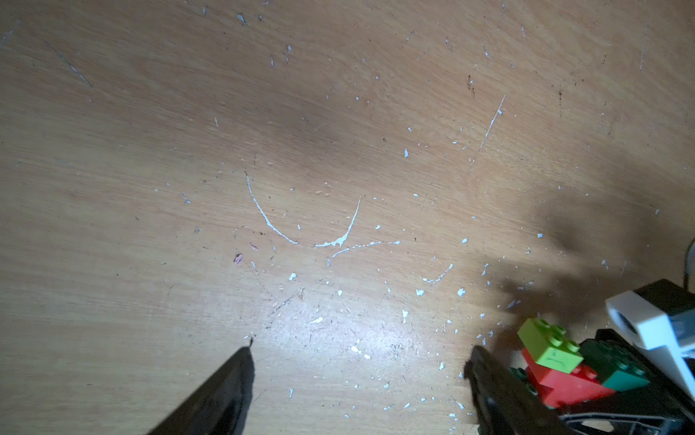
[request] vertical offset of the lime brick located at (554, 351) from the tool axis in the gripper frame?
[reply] It's 0.10 metres down.
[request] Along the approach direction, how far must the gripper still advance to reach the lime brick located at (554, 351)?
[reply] About 0.08 metres, forward only.
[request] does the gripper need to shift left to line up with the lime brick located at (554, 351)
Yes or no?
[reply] No
